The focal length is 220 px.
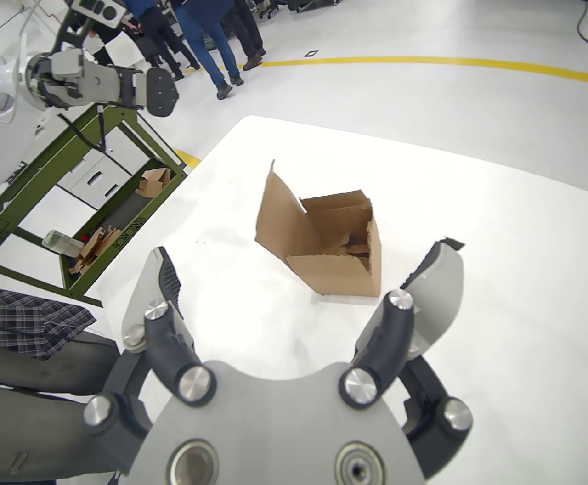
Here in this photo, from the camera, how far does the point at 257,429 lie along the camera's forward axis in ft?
0.163

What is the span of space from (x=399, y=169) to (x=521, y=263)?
201 millimetres

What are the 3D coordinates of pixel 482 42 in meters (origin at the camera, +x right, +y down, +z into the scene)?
(1.222, -1.196, 1.188)

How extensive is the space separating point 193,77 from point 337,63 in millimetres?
2065

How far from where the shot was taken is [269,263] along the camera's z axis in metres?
0.356

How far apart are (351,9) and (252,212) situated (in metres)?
2.835

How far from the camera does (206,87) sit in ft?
7.627

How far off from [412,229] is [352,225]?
0.097 meters

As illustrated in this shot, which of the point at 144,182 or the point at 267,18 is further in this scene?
the point at 267,18

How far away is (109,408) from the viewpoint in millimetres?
60

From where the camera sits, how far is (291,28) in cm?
233.1

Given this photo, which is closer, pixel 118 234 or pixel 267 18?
pixel 118 234

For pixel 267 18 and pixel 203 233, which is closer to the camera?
pixel 203 233

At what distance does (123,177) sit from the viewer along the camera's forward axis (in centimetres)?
151.9

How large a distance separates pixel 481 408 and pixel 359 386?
249 mm

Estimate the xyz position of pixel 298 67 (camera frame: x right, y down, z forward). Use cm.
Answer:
(10.3, -139.7, 177.5)

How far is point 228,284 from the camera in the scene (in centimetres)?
36.7

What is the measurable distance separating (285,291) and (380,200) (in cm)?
20.1

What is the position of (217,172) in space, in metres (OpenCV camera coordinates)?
(-0.167, -0.148, 0.522)

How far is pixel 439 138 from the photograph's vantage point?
989mm

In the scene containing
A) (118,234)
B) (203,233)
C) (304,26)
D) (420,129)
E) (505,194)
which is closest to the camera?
(505,194)

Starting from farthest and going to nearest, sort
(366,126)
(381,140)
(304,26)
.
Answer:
1. (304,26)
2. (366,126)
3. (381,140)

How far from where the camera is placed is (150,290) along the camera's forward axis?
0.091m
